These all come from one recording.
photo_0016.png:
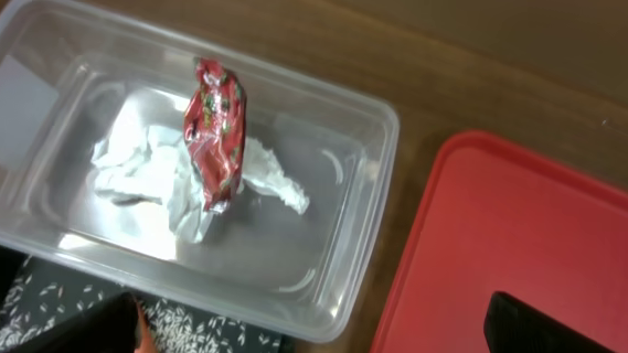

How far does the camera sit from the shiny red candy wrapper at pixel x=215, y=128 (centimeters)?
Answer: 31 cm.
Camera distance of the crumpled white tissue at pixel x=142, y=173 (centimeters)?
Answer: 33 cm.
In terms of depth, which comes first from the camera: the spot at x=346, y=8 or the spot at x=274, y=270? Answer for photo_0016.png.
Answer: The spot at x=274, y=270.
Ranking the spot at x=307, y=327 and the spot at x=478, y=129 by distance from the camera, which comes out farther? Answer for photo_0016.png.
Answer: The spot at x=478, y=129.
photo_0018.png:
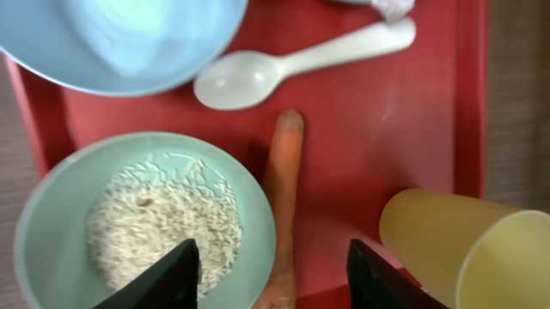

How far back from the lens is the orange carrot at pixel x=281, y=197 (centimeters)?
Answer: 18 cm.
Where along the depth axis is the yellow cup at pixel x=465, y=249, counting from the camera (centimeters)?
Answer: 14 cm.
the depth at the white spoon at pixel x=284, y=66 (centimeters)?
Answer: 18 cm.
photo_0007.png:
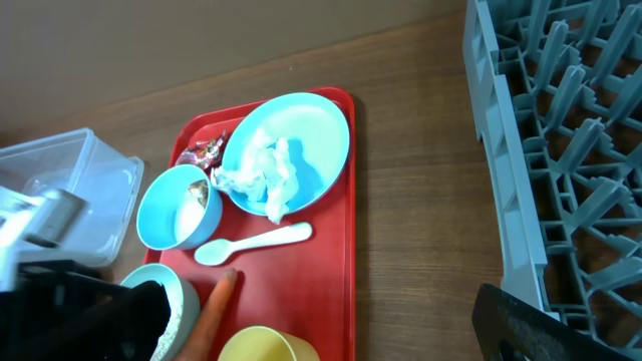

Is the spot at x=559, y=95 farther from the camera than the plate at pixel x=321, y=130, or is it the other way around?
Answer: The plate at pixel x=321, y=130.
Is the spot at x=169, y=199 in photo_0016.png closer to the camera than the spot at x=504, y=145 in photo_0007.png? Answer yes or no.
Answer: No.
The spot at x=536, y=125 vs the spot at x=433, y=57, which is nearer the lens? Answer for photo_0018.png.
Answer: The spot at x=433, y=57.
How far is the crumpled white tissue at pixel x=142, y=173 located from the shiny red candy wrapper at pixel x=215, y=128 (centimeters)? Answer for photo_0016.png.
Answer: 8 cm.
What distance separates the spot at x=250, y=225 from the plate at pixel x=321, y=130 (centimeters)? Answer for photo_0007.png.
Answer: 16 cm.
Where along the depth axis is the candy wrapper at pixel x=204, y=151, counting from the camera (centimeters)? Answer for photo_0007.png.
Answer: 50 cm.
